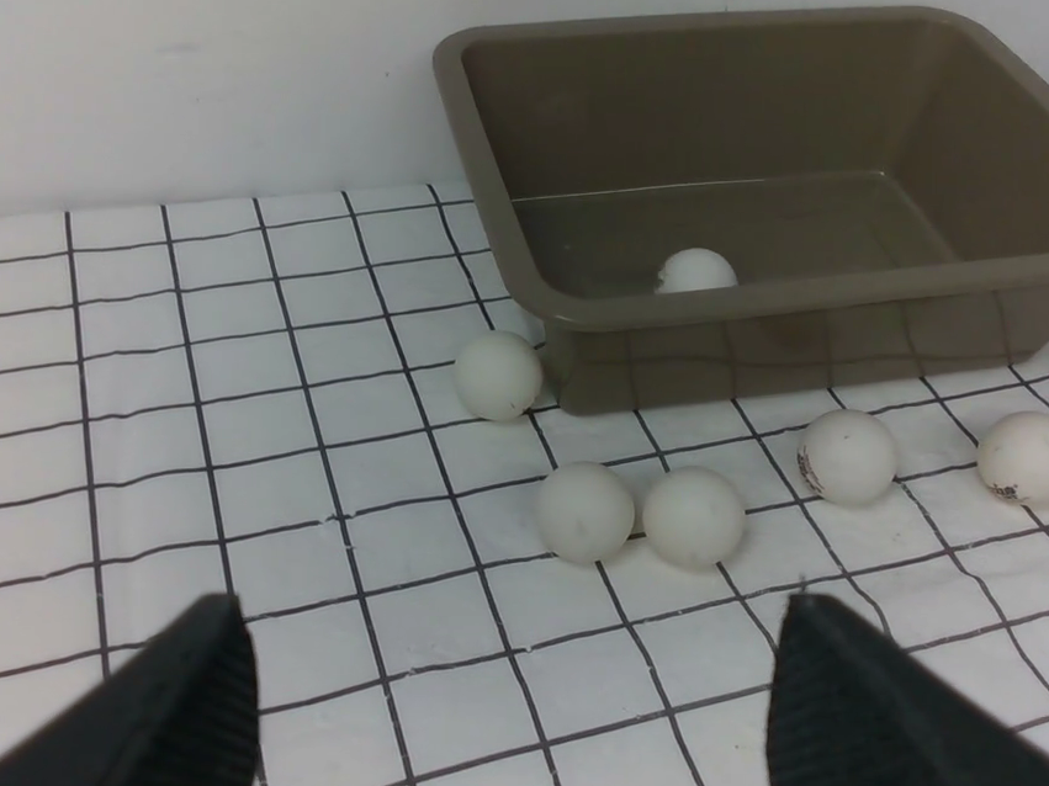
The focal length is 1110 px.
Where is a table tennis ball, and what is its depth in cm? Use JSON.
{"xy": [847, 455], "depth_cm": 46.2}
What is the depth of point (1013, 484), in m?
0.483
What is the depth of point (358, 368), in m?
0.523
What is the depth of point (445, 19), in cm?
57.4
